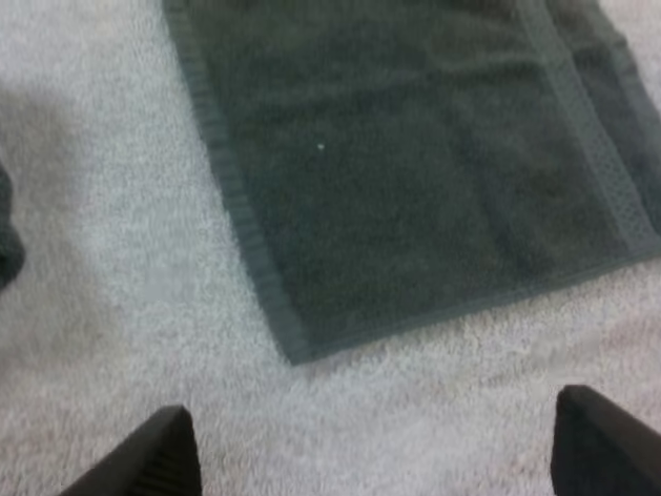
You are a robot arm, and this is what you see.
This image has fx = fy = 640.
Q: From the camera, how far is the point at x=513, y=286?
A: 33.6 cm
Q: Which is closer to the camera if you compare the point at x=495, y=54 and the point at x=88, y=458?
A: the point at x=88, y=458
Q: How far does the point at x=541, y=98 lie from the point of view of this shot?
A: 38.7 cm
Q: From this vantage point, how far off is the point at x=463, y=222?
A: 34.4 cm
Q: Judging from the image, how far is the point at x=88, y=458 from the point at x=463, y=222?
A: 21.3 cm
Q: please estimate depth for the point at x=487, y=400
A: 31.0 cm
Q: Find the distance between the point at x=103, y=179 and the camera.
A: 31.0 cm
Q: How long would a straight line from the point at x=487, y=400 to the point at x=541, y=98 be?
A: 18.9 cm
